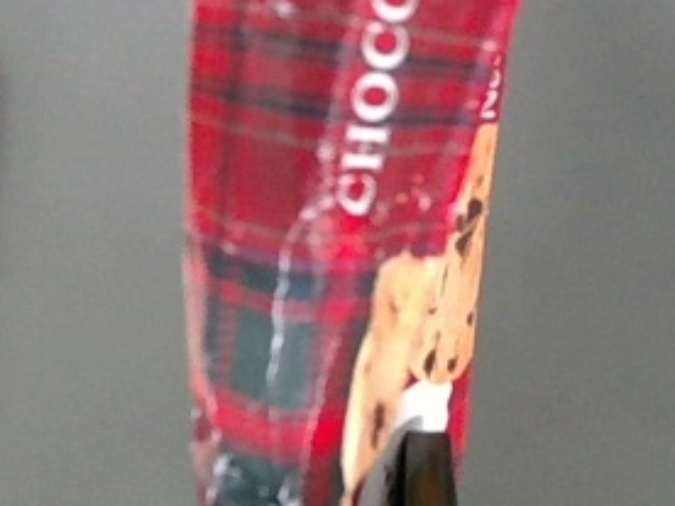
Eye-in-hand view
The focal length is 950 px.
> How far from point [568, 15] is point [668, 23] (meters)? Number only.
0.044
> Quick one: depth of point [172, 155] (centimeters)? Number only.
44.7
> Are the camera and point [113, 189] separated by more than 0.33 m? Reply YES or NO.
YES
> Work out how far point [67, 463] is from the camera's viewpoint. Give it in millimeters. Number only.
520
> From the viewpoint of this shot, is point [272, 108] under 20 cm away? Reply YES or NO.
YES
